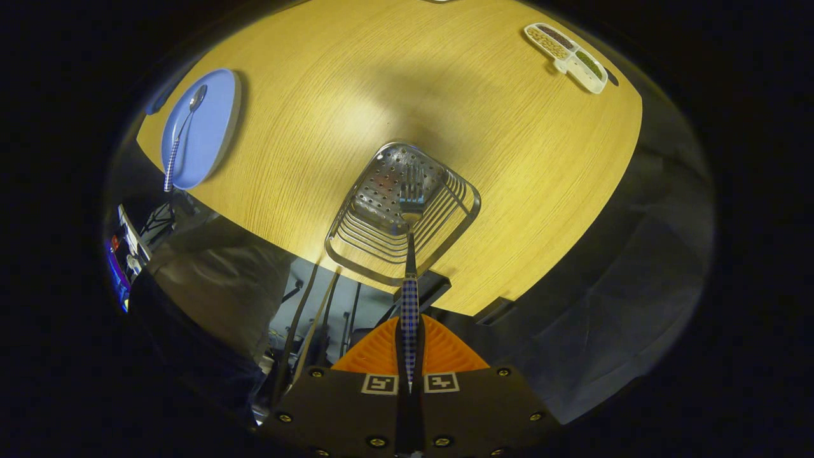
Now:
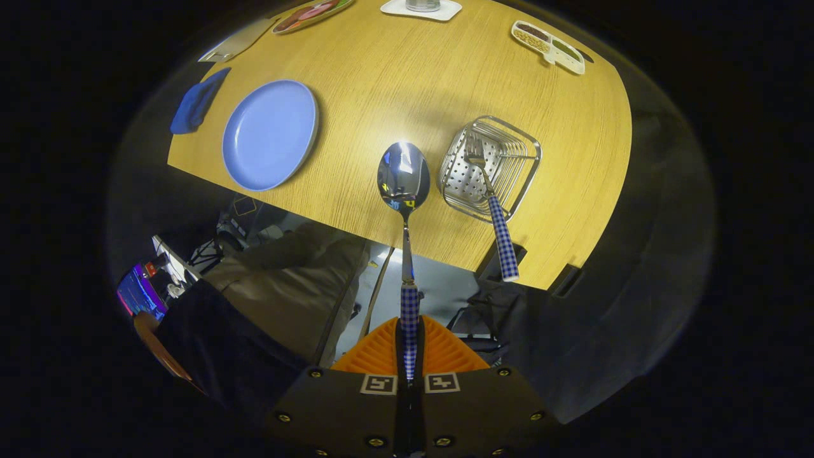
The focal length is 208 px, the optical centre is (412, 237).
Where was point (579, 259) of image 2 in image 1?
[514, 294]
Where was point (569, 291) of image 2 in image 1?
[496, 320]
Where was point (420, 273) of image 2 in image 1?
hidden
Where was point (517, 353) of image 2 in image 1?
hidden
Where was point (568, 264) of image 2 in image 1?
[500, 297]
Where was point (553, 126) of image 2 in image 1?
[528, 147]
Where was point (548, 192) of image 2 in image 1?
[492, 225]
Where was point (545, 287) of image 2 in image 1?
[472, 314]
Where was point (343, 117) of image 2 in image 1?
[264, 111]
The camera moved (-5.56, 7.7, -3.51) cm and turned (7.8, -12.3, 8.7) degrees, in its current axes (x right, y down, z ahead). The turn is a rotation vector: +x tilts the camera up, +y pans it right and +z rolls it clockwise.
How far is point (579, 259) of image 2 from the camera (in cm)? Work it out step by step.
Match in image 1: (514, 294)
Lens distortion: too large to triangulate
Estimated depth ≈ 31.7 cm
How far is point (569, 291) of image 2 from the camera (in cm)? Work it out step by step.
Match in image 1: (496, 320)
Lens distortion: too large to triangulate
Estimated depth ≈ 32.1 cm
